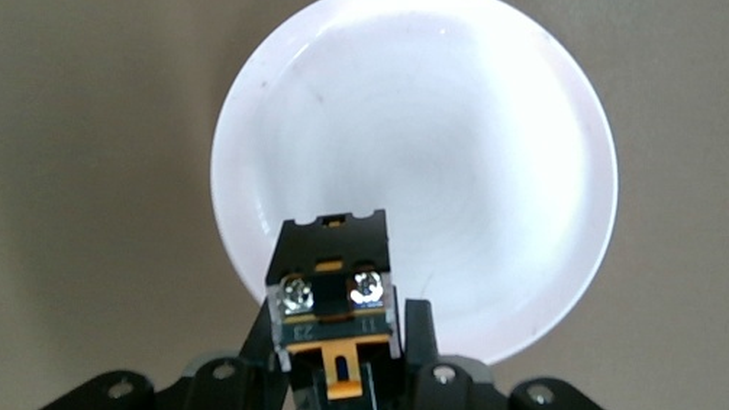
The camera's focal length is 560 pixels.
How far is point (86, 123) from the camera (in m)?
0.291
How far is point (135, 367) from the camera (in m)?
0.311
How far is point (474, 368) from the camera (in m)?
0.129
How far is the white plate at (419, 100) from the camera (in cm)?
25.4
